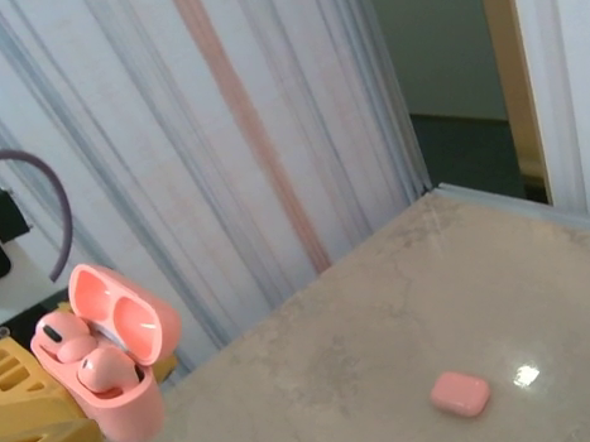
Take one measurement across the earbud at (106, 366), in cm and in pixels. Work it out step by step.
Actual size ≈ 1.3 cm
Opposite edges: (104, 348), (109, 389)
Size in pixels = √((109 - 104)² + (389 - 348)²) = 41 px
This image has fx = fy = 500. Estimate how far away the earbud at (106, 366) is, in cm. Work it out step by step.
Distance = focal length · actual size / size in pixels = 500 · 1.3 / 41 = 15.9 cm
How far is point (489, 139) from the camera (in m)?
2.951
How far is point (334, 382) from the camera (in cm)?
63.4
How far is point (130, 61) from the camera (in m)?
0.671
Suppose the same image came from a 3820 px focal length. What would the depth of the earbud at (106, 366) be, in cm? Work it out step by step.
Distance = focal length · actual size / size in pixels = 3820 · 1.3 / 41 = 121.1 cm
